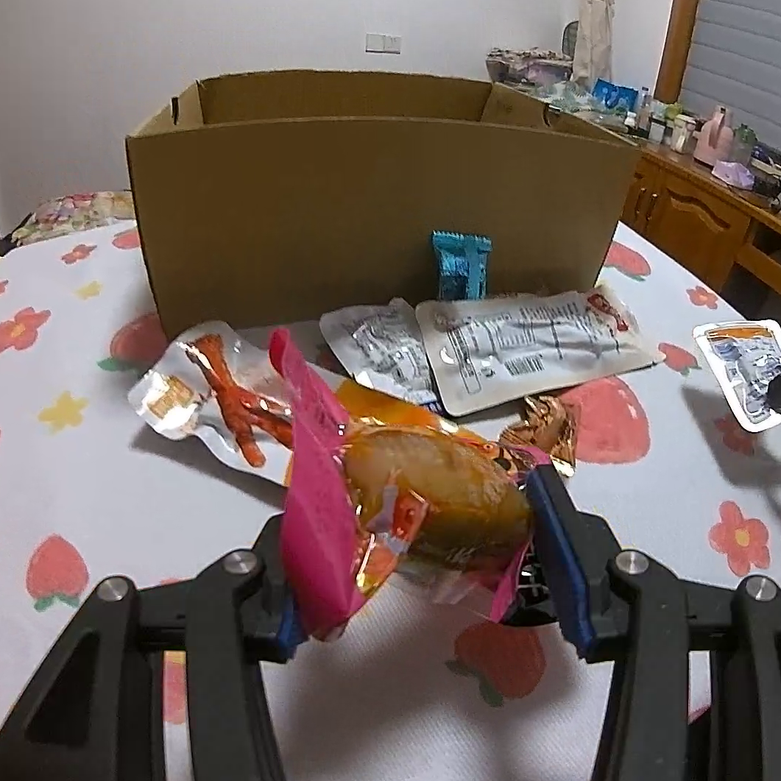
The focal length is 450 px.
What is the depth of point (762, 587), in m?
0.060
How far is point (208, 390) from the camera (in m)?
0.192
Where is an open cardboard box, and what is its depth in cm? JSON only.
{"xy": [371, 201], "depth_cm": 22.4}
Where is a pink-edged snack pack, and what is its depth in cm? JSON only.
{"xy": [415, 495], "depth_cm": 9.1}
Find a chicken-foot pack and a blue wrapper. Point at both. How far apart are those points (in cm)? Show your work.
Chicken-foot pack: at (216, 392), depth ≈ 19.0 cm
Blue wrapper: at (461, 263), depth ≈ 25.2 cm
Difference across the image ≈ 13.4 cm
Depth difference = 25.2 - 19.0 = 6.2 cm
Distance = sqrt(difference across the image^2 + depth difference^2) = sqrt(13.4^2 + 6.2^2) = 14.8 cm
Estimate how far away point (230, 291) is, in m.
0.231
